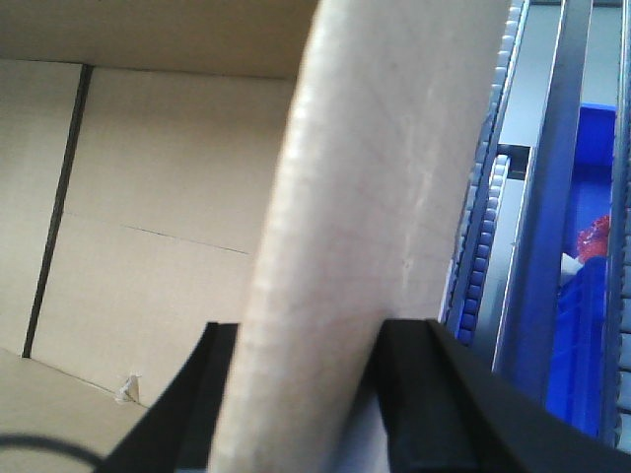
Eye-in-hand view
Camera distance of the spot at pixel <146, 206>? 15.5 in.
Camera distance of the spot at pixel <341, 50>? 2.8 in.
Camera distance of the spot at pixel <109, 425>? 13.1 in.
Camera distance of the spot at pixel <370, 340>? 4.0 in.
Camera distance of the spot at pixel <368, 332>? 3.9 in.
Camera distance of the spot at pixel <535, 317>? 15.5 in.
